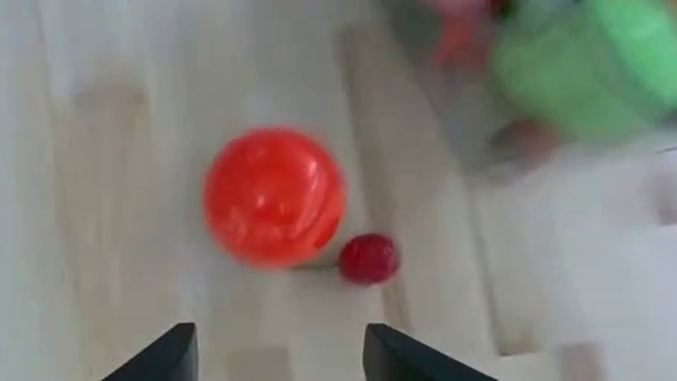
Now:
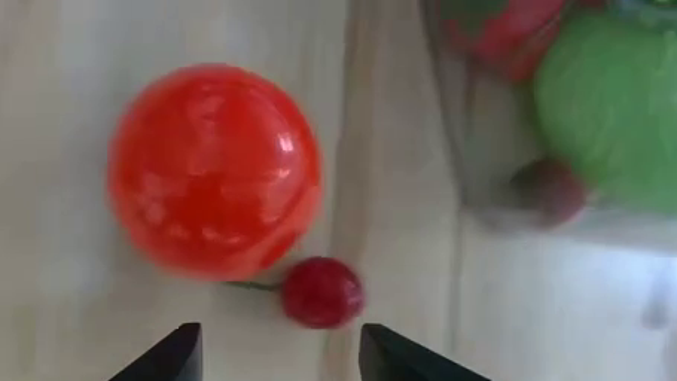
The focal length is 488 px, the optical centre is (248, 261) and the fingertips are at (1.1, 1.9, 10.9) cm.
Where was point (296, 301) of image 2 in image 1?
[350, 270]
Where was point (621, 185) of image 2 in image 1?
[575, 127]
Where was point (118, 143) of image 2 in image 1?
[208, 192]
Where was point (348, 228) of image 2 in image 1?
[379, 208]
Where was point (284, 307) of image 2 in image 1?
[343, 276]
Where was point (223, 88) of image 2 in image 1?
[265, 143]
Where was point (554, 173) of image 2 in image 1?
[525, 129]
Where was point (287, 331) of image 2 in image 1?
[349, 293]
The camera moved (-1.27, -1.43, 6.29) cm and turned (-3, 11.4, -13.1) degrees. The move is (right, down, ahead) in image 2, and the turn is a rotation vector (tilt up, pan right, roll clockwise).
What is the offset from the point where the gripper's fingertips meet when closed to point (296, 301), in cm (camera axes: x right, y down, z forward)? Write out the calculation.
Match in image 1: (350, 270)
Lens distortion: small
With the camera's turn undone = (350, 270) rotated by (3, -11.4, 13.1) degrees = (251, 256)
Shift in x = 251 − 296 = -45 px
Pixels from centre = 251 − 248 = 3 px
Depth = (focal length × move right − pixels from centre × move ahead) ÷ shift = (488 × (-1.27) − 3 × 6.29) ÷ (-45) = (-619.76 − 18.87) ÷ (-45) = -638.63 ÷ (-45) = 14.2 cm
Right of the camera = (x − centre x) × depth ÷ focal length = (296 − 248) × 14.2 ÷ 488 = 1.4 cm
Down from the camera = (y − centre y) × depth ÷ focal length = (301 − 261) × 14.2 ÷ 488 = 1.2 cm
From the fingertips = (right, down, depth) − fingertips = (1.4, 1.2, 14.2) − (1.1, 1.9, 10.9) = (0.3, -0.7, 3.3) cm
Between the fingers? no
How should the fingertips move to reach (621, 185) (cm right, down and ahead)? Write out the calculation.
Match in image 1: (575, 127)
Lens distortion: small
With the camera's turn undone = (575, 127) rotated by (3, -11.4, 13.1) degrees = (474, 175)
Shift in x = 474 − 621 = -147 px
Pixels from centre = 474 − 248 = 226 px
Depth = (focal length × move right − pixels from centre × move ahead) ÷ shift = (488 × (-1.27) − 226 × 6.29) ÷ (-147) = (-619.76 − 1421.54) ÷ (-147) = -2041.3 ÷ (-147) = 13.9 cm
Right of the camera ≈ 10.8 cm
Down from the camera ≈ -2.2 cm
From the fingertips = (right, down, depth) − fingertips = (10.8, -2.2, 13.9) − (1.1, 1.9, 10.9) = (9.7, -4.1, 3.0) cm
Between the fingers? no
